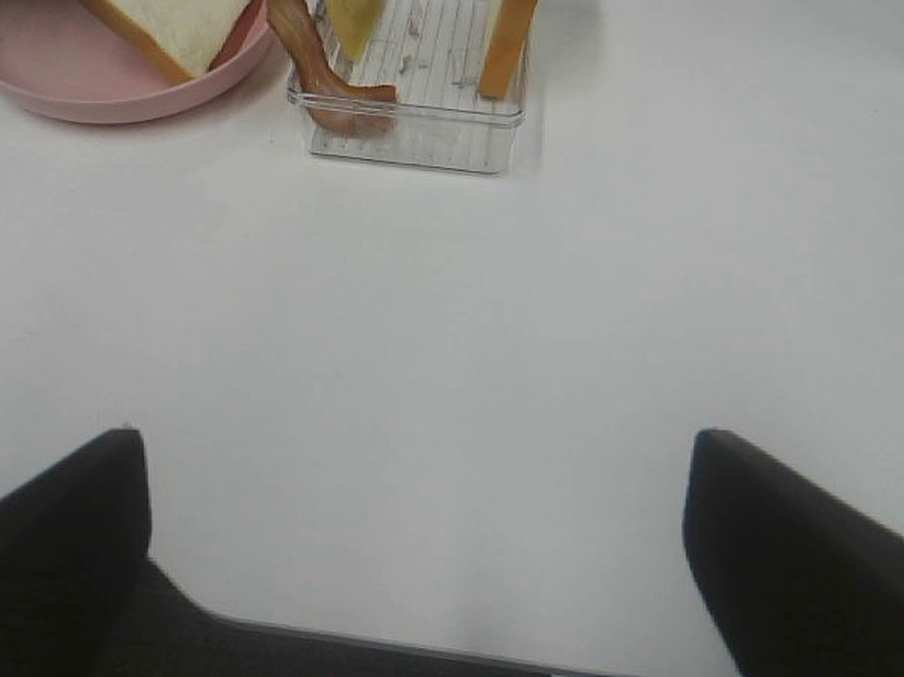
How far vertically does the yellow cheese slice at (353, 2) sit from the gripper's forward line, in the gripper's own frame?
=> Up: 2.7 inches.
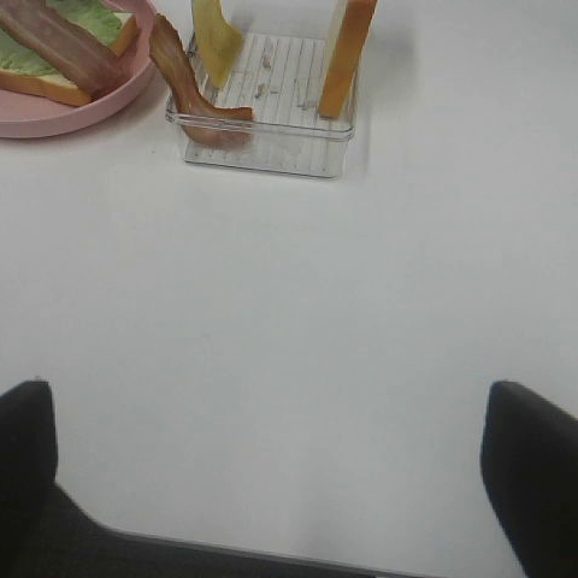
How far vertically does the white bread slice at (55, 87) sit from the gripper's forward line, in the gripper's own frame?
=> Up: 1.4 inches.
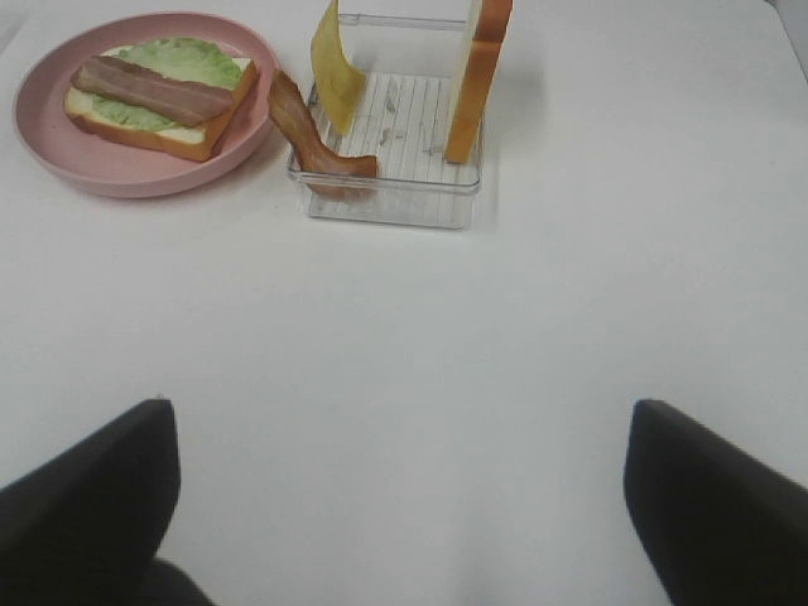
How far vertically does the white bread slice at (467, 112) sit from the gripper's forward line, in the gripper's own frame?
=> Up: 0.9 inches.
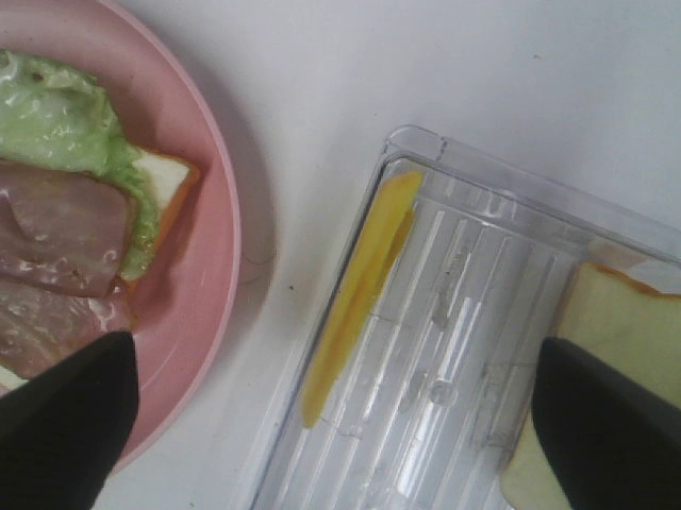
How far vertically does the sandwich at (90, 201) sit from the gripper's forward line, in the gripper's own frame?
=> Up: 0.6 inches.
